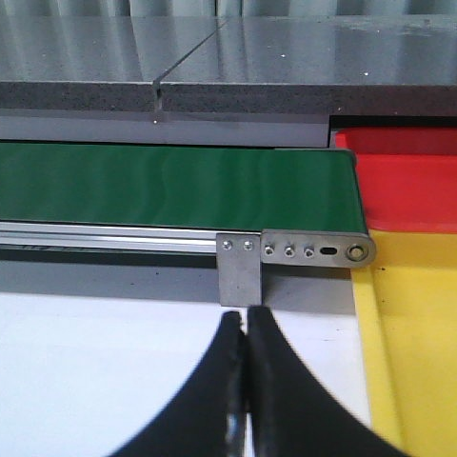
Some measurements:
[request] Relative to the fingertips, is the yellow tray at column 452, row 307 or the metal bracket at column 239, row 266 nearer?
[reply] the metal bracket
